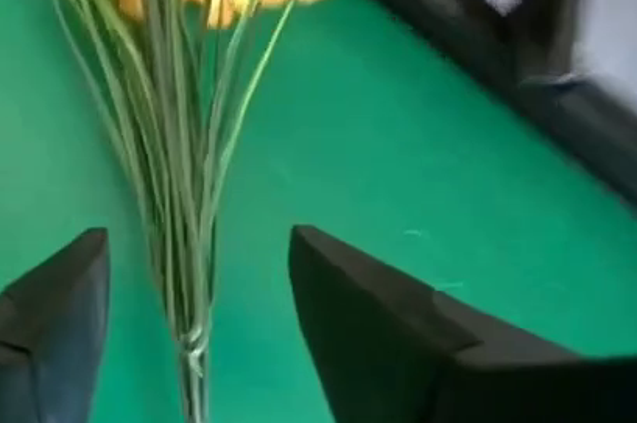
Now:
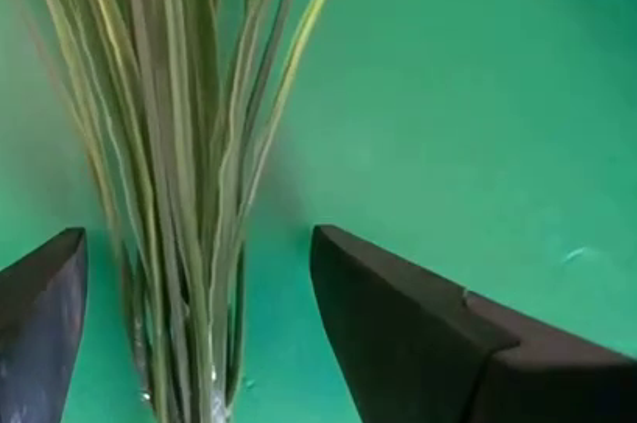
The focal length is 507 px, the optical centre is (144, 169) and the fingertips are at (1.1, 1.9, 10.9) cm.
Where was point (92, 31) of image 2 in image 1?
[132, 89]
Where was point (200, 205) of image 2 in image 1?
[192, 189]
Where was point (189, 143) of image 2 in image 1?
[187, 151]
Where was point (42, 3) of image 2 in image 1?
[99, 72]
